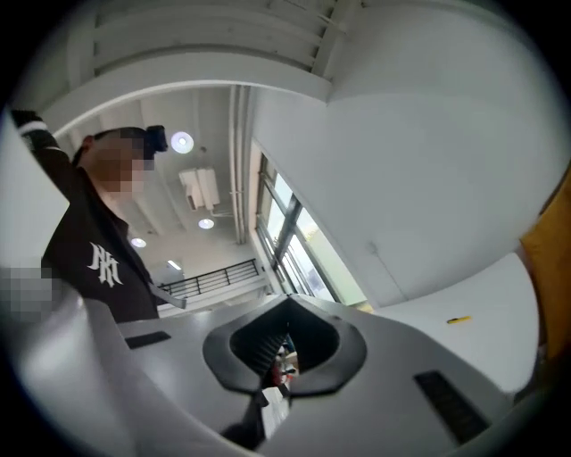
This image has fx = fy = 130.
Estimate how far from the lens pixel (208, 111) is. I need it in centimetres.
272.9 cm.
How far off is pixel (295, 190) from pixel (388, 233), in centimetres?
128.9 cm.
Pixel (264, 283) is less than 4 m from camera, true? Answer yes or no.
No.
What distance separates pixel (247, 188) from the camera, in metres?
4.058 m.
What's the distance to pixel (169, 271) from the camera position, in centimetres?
480.2 cm.
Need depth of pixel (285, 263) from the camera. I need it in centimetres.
369.3 cm.
